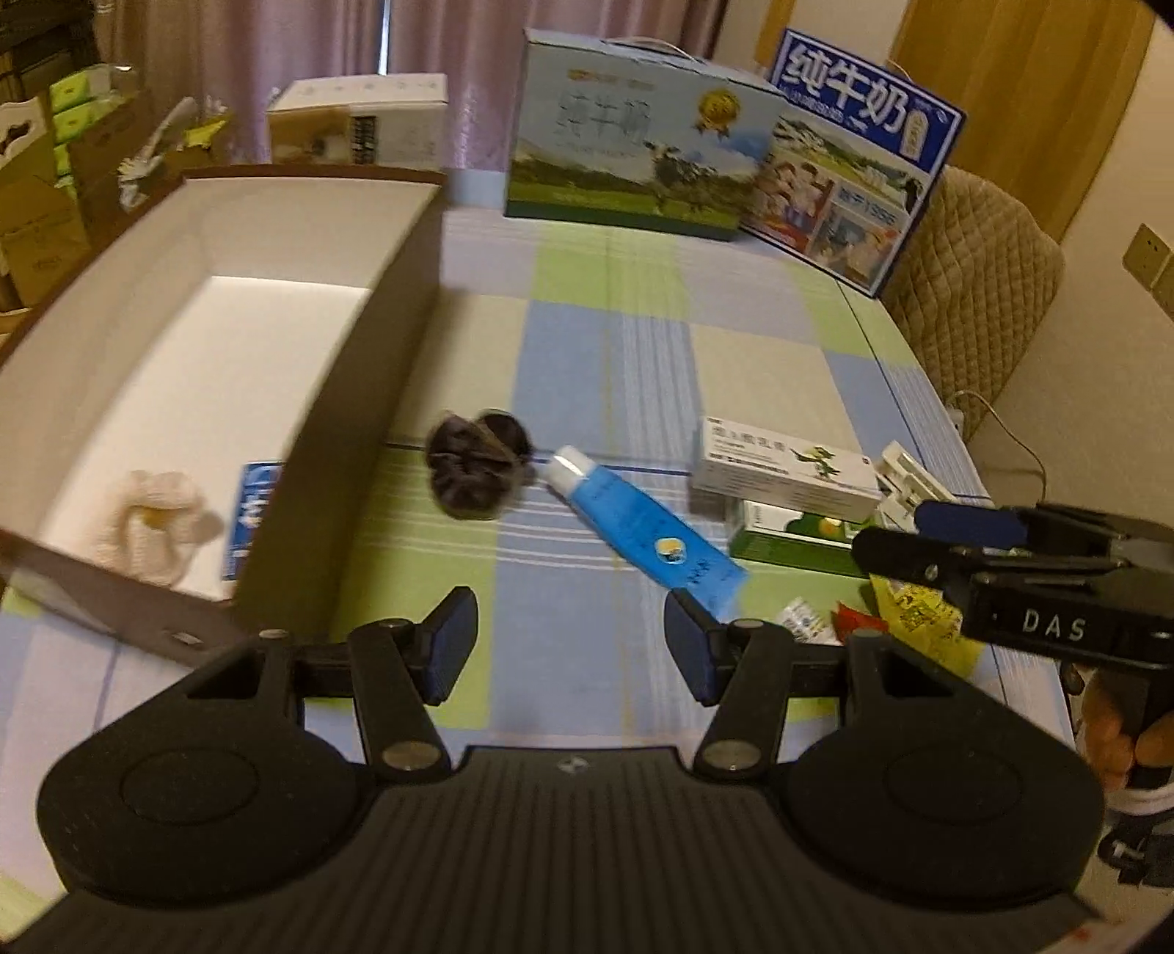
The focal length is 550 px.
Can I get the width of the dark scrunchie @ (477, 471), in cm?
Around 6.0 cm.
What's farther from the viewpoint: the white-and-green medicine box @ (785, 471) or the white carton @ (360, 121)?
The white carton.
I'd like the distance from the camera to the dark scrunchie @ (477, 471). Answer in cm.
Around 29.8 cm.
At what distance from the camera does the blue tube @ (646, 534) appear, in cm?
Around 30.7 cm.
